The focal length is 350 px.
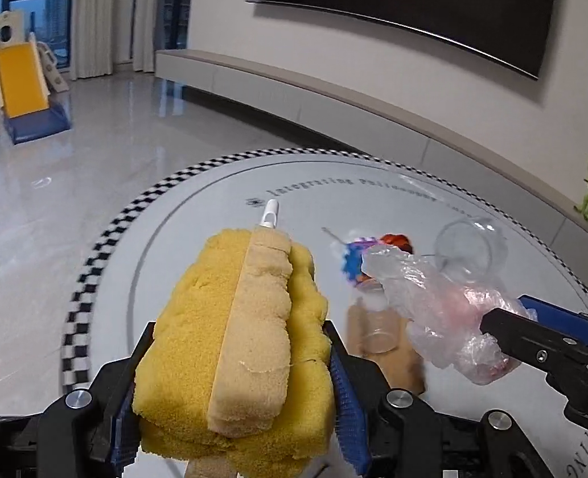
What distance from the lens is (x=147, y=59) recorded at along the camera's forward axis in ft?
10.196

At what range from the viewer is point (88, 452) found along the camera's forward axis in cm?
5.4

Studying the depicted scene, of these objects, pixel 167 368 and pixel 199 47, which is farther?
pixel 199 47

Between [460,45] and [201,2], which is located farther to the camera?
[201,2]

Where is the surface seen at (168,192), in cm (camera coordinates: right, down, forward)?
(-16.4, -6.4, 44.2)

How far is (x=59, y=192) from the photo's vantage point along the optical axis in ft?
3.709

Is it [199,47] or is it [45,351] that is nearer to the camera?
[45,351]

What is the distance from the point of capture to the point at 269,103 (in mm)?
1784

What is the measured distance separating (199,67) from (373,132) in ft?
4.001

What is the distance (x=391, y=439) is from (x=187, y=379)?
0.049m

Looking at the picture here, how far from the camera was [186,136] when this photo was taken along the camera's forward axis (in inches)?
70.64

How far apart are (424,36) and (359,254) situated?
1543 millimetres

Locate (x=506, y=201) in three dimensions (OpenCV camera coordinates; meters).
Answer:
(0.846, -0.154, 1.202)

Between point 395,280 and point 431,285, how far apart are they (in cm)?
1.9

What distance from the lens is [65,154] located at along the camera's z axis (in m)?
1.398

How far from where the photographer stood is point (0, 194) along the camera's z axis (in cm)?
103.6

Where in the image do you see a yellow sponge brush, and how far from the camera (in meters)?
(234, 340), 0.084 meters

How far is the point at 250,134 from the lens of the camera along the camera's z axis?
1.996 metres
